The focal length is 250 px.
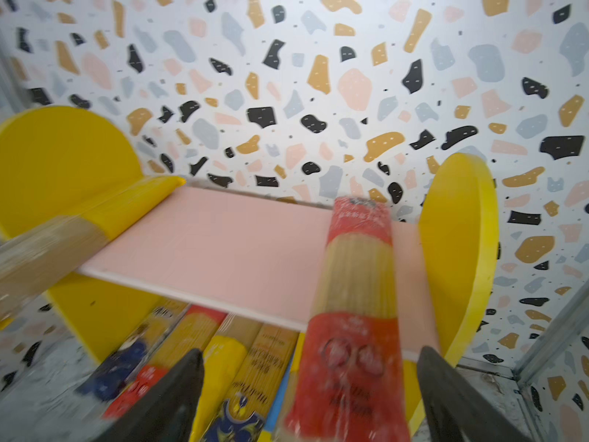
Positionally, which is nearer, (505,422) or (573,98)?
(505,422)

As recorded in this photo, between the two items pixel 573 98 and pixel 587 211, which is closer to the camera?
pixel 573 98

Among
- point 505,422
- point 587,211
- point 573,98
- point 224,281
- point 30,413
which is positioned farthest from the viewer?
point 30,413

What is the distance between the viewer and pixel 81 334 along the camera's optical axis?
421 millimetres

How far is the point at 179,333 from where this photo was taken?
489 millimetres

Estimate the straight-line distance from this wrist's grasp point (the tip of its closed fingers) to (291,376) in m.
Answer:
0.386

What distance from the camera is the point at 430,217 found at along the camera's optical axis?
0.992ft

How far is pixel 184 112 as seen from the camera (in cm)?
50.7

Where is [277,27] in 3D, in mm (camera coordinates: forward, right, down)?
(391, -25, -286)

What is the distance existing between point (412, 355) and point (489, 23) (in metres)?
0.415

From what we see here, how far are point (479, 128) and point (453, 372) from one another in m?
0.436

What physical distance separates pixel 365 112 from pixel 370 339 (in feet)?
1.165

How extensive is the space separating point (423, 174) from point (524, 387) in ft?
1.937

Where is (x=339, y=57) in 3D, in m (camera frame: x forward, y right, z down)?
(0.388, 0.074, -0.244)

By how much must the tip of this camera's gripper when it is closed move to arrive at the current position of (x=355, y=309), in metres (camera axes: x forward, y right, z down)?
(0.108, 0.046, 0.019)

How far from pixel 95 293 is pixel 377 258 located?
0.453 metres

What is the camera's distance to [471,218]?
0.185m

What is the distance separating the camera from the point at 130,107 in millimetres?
532

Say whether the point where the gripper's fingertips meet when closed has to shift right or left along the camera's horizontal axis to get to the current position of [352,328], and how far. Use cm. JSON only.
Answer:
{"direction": "right", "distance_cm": 4.0}

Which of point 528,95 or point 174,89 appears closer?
point 528,95

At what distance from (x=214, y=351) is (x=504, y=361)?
0.704 metres

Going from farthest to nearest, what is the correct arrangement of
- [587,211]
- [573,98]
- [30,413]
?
1. [30,413]
2. [587,211]
3. [573,98]

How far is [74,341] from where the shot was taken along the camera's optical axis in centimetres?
67.6

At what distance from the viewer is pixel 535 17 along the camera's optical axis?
0.995ft

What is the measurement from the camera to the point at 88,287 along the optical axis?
41.7 centimetres

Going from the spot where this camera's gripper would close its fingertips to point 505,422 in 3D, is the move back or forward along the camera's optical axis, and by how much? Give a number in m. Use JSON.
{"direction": "back", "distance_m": 0.037}

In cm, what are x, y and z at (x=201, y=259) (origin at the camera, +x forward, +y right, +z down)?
(30.5, -10.9, 4.3)
